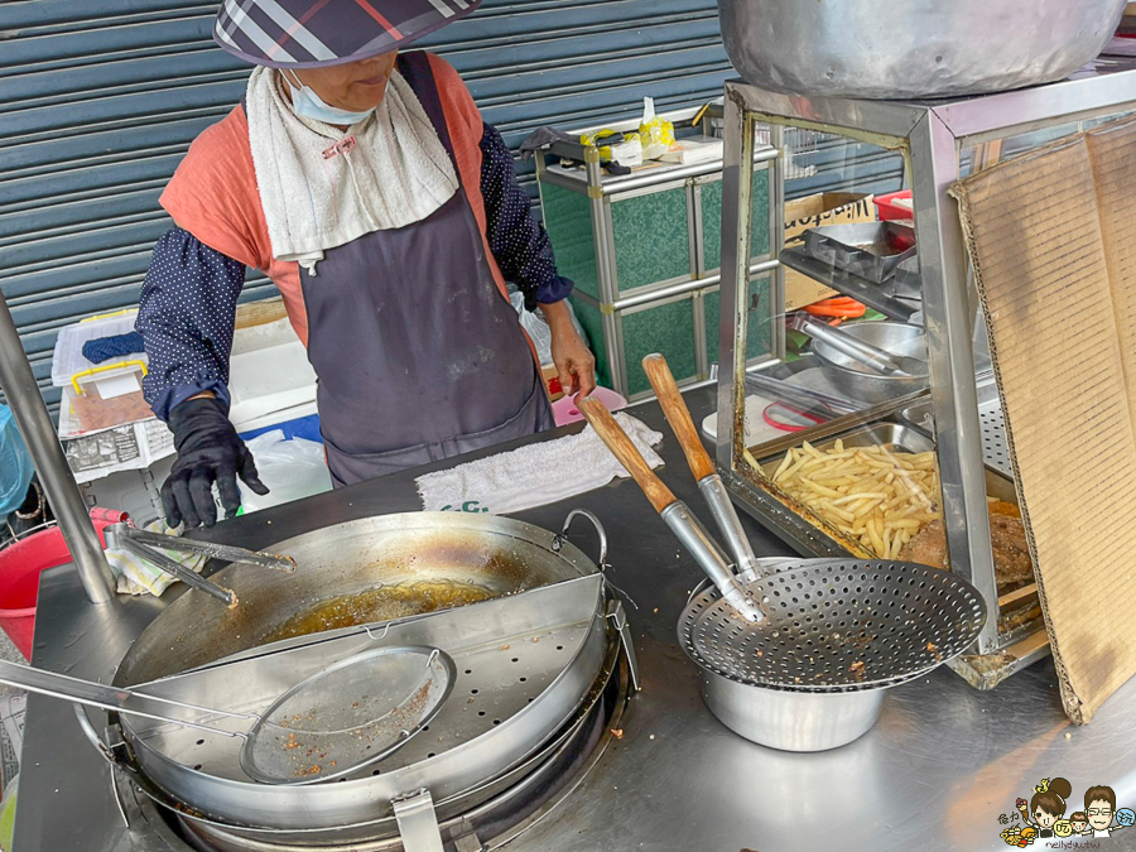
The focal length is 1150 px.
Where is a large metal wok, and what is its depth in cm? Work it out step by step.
Position in the image: (346, 577)
Endpoints: (123, 660), (554, 535)
Size in the image = sqrt((554 - 123)^2 + (660 - 535)^2) = 449 px
Actual size: about 54.9 cm
Depth = focal length * actual size / size in the image = 1150 * 54.9 / 449 = 140.6 cm
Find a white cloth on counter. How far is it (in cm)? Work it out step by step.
Position in the image: (534, 472)
Endpoints: (423, 500), (660, 439)
Size in the image = sqrt((660 - 423)^2 + (500 - 439)^2) = 245 px
Actual size: about 35.8 cm
Depth = focal length * actual size / size in the image = 1150 * 35.8 / 245 = 168.0 cm
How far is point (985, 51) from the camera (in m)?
0.991
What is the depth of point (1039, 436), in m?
1.110
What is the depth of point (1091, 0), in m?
0.992
